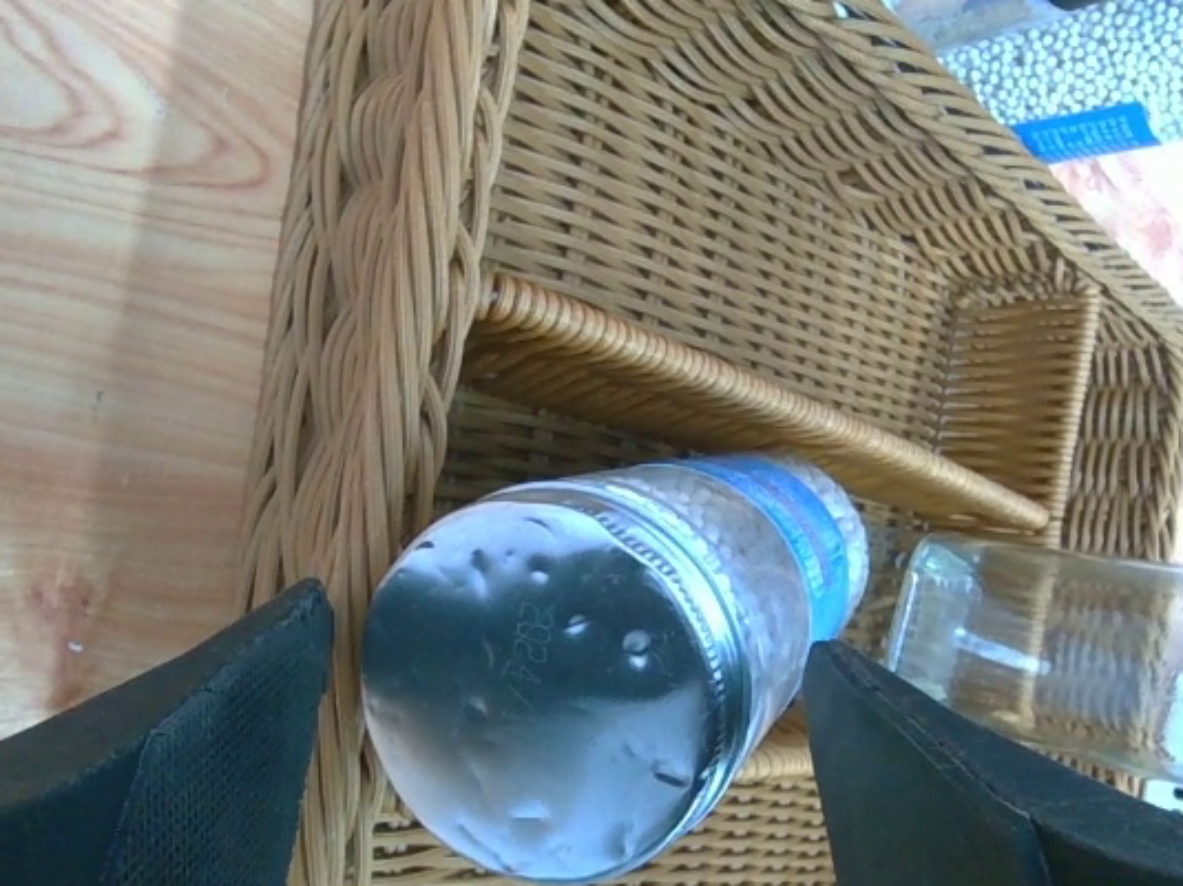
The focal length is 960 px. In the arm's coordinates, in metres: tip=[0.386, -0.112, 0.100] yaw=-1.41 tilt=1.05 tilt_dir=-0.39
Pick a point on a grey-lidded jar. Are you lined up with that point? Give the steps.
Grey-lidded jar: at (606, 606)
Spot straight below the gripper: (582, 645)
Gap right in the image ≈ -0.012 m (as if seen from straight overhead; perspective puts the point's pixel right of the landing spot)
Gap up in the image ≈ 0.009 m
Image right, in the arm's axes = (cos(yaw), sin(yaw)) = (cos(-1.41), sin(-1.41)) = (0.160, -0.987)
Image up, in the arm's axes = (-sin(yaw), cos(yaw)) = (0.987, 0.160)
Move = gap right * image right + gap up * image up = -0.012 * (0.160, -0.987) + 0.009 * (0.987, 0.160) = (0.007, 0.013) m
New position = tip + move = (0.386, -0.112) + (0.007, 0.013) = (0.393, -0.099) m
Distance to move = sqrt(0.007^2 + 0.013^2) = 0.015 m
Lined up (within 0.02 m)? 0.015 < 0.02, so yes
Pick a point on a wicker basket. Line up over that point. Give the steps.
Wicker basket: at (671, 224)
Spot straight below the gripper: (582, 645)
Gap right in the image ≈ 0.100 m
Gap up in the image ≈ 0.099 m
Image right, in the arm's axes = (cos(yaw), sin(yaw)) = (cos(-1.41), sin(-1.41)) = (0.160, -0.987)
Image up, in the arm's axes = (-sin(yaw), cos(yaw)) = (0.987, 0.160)
Move = gap right * image right + gap up * image up = 0.100 * (0.160, -0.987) + 0.099 * (0.987, 0.160) = (0.114, -0.083) m
New position = tip + move = (0.386, -0.112) + (0.114, -0.083) = (0.500, -0.195) m
Distance to move = sqrt(0.114^2 + (-0.083)^2) = 0.141 m
Lined up to begin with (within 0.02 m)? 0.141 >= 0.02, so no
